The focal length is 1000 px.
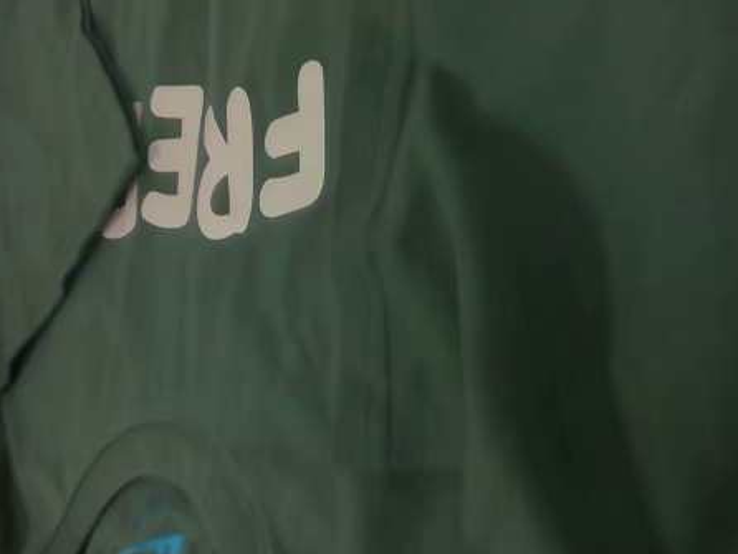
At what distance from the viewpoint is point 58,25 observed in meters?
0.47

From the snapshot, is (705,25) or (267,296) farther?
(267,296)

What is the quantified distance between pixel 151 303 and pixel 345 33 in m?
0.14

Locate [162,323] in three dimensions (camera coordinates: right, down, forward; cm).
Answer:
(-7.8, 1.8, 38.3)

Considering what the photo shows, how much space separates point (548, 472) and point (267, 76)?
0.17m

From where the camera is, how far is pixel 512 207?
0.820ft

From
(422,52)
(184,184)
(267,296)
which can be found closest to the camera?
(422,52)

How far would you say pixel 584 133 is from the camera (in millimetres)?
243

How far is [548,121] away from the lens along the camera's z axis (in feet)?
0.82

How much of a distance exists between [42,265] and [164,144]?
0.11 meters

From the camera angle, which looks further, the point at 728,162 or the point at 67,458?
the point at 67,458

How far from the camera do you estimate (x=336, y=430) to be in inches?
11.60

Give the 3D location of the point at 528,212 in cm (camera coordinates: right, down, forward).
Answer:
(4.0, -1.6, 24.8)

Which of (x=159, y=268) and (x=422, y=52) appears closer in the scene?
(x=422, y=52)

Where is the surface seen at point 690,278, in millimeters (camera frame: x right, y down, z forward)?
(74, 0, 227)

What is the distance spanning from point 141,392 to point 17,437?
11.9cm

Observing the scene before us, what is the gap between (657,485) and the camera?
226 millimetres

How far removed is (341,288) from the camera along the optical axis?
11.75 inches

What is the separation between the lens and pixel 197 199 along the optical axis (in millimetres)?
371

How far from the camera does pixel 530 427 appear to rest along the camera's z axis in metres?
0.24

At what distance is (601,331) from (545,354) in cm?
1.5

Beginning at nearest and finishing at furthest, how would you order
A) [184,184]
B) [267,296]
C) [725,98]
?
[725,98] → [267,296] → [184,184]

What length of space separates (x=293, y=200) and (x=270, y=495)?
94 mm
